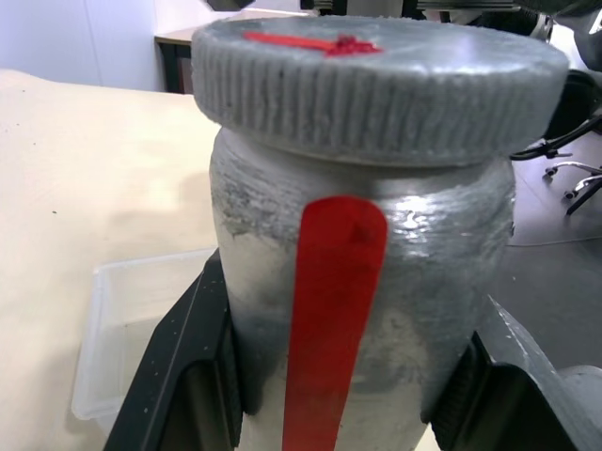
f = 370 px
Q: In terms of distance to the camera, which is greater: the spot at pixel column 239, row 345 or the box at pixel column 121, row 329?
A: box at pixel column 121, row 329
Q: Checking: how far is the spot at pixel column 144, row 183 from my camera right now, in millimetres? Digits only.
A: 400
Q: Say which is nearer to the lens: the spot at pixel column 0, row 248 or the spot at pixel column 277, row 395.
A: spot at pixel column 277, row 395
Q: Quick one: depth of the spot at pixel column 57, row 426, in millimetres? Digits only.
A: 188
